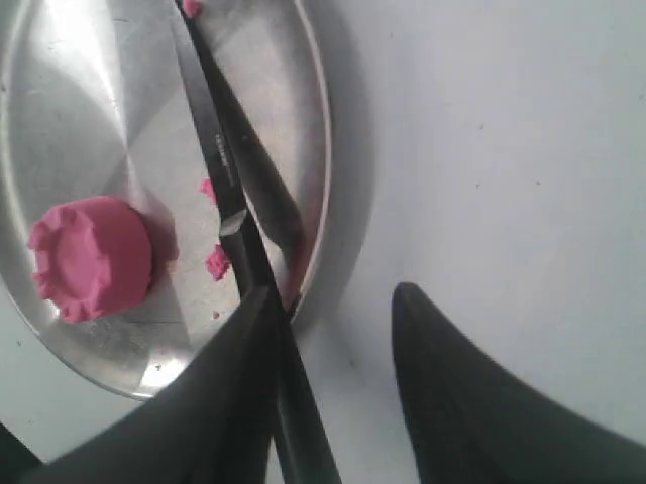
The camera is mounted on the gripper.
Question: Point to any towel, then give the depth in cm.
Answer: No towel in this image

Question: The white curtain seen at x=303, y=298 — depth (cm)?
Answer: Not in this picture

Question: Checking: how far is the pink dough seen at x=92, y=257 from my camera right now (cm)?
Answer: 25.2

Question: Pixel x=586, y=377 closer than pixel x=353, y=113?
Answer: Yes

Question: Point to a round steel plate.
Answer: x=82, y=82

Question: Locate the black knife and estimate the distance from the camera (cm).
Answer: x=217, y=162, 23.1 centimetres

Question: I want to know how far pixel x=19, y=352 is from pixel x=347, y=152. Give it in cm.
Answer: 27.6

